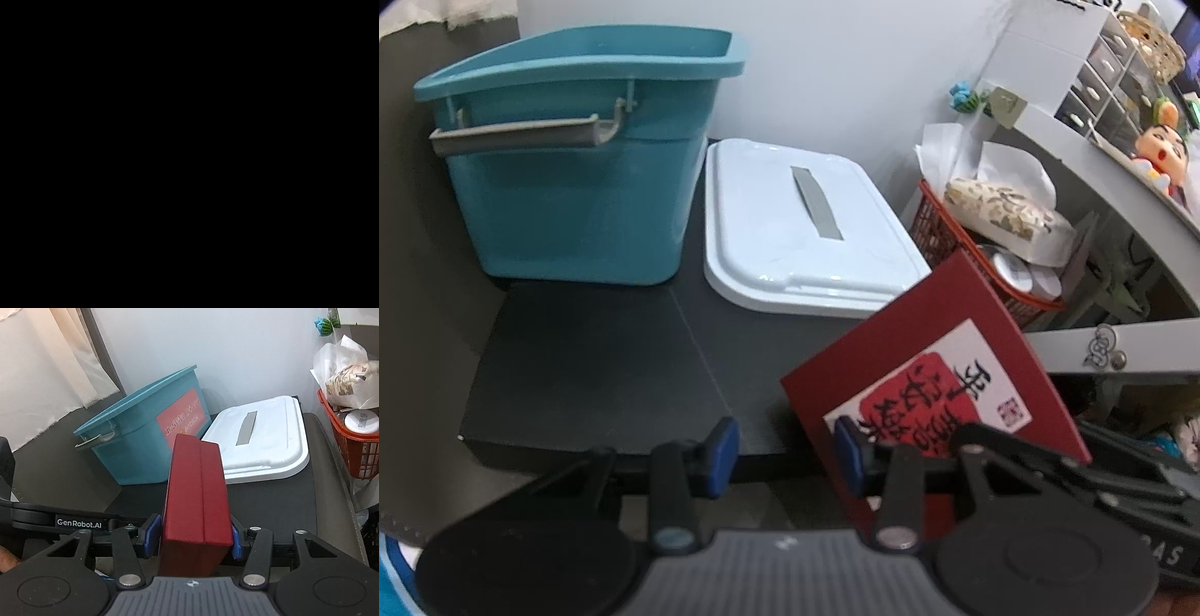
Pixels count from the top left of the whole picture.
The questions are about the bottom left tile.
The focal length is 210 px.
[request] does the camera sit more than 600 mm from the teal bin @ (144,435)
[reply] No
[request] depth of the desk @ (281,504)
[reply] About 218 mm
[request] depth from camera for the red box @ (196,504)
[reply] About 120 mm
[request] nearer the camera? the spot at pixel (117,399) or the spot at pixel (73,411)
[reply] The spot at pixel (73,411)
[request] Please verify whether the lens is less than 200 mm from the spot at pixel (126,345).
[reply] No
